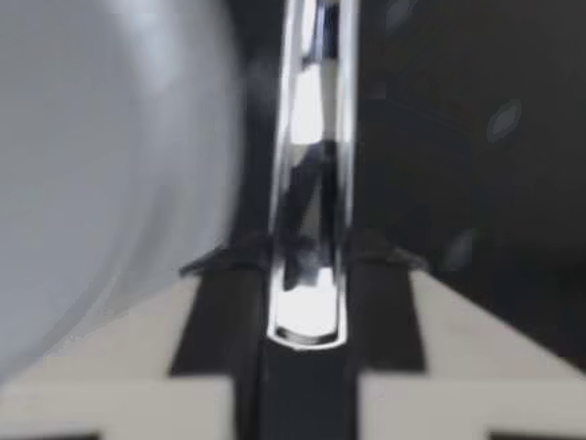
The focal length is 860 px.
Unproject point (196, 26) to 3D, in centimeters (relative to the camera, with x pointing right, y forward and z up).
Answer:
(-3.5, 31.6, 7.1)

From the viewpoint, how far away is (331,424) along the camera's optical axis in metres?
0.355

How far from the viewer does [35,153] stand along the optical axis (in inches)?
11.06

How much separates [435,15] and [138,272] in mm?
184

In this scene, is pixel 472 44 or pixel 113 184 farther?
pixel 472 44

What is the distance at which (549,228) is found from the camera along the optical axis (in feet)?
1.334

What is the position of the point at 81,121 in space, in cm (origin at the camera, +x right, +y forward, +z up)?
(-7.2, 29.3, 3.4)

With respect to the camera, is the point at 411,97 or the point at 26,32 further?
the point at 411,97

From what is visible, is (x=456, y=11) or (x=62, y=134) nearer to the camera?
(x=62, y=134)

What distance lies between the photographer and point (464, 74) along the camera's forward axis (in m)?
0.389

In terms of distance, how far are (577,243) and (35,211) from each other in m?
0.260

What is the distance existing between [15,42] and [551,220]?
0.839 feet

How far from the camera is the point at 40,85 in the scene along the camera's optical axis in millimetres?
284

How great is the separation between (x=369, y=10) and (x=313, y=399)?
0.552ft

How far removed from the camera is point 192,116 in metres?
0.313

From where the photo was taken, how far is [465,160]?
386 millimetres

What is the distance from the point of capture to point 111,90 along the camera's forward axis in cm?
30.1
